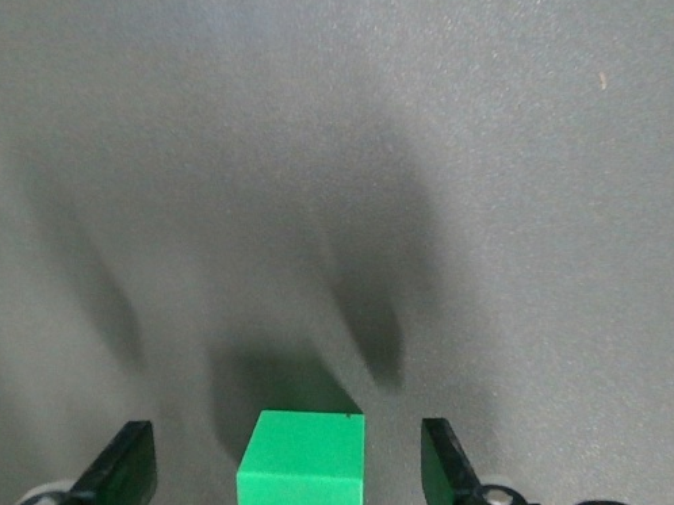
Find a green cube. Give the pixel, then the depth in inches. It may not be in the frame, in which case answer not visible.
302,494, 6 inches
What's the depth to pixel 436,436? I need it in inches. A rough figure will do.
Approximately 5 inches.
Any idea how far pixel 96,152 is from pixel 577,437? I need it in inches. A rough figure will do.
Approximately 7 inches.
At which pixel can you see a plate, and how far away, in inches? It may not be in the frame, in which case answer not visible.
not visible
